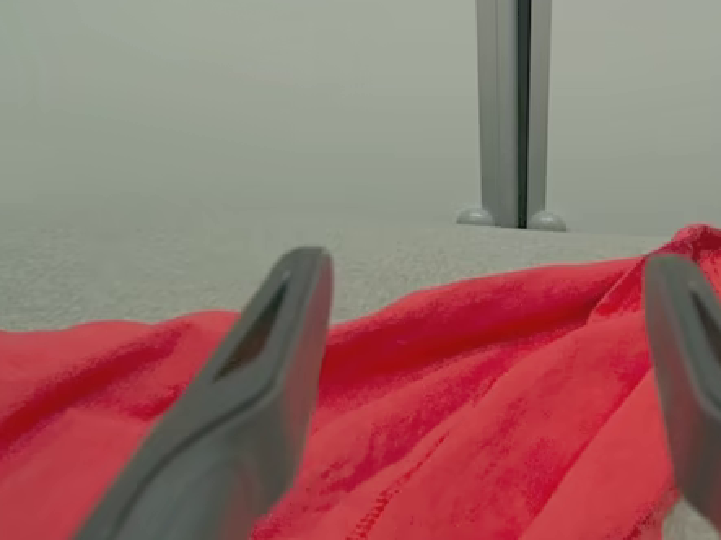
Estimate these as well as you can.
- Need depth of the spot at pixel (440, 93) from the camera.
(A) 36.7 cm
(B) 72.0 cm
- B
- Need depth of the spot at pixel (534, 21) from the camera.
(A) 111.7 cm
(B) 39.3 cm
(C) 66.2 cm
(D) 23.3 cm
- C
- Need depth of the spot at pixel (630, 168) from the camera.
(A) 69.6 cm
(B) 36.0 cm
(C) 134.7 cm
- A
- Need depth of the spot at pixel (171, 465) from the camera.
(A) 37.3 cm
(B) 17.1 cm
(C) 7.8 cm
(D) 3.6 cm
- C
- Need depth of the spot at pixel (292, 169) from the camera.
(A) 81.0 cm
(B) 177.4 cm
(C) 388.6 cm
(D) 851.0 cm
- A
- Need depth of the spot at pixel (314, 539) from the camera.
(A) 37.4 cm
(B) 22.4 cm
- B
